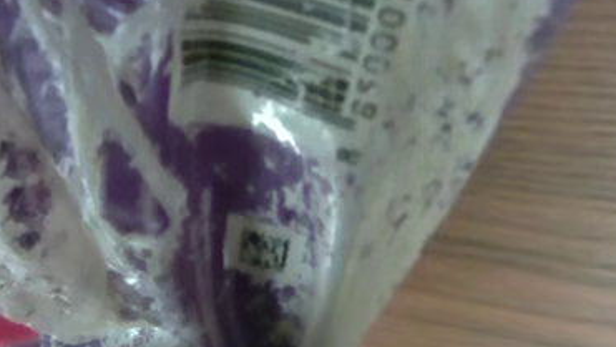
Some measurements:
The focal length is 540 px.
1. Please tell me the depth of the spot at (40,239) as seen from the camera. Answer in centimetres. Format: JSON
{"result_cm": 9.5}
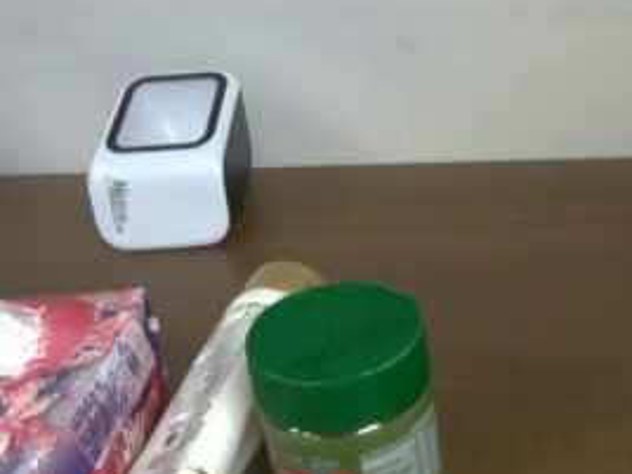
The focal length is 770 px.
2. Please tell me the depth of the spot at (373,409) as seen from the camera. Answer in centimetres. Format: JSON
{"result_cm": 26.6}
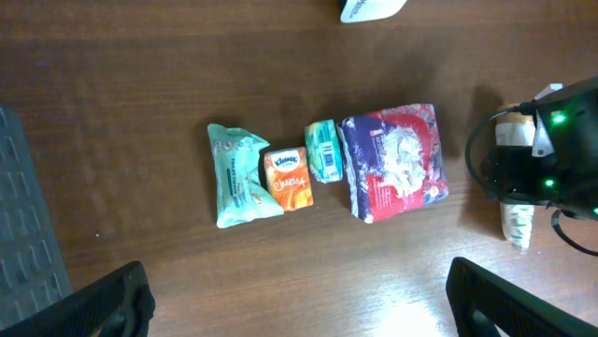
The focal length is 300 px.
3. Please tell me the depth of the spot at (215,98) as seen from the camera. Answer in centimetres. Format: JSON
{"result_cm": 38.6}
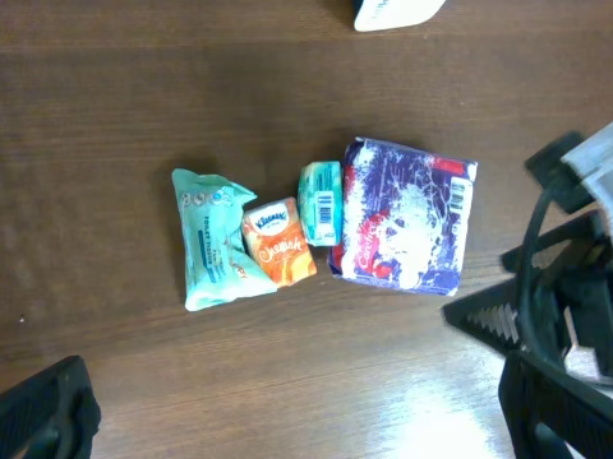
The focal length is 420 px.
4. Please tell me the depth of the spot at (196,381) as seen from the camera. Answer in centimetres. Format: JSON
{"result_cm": 39.2}
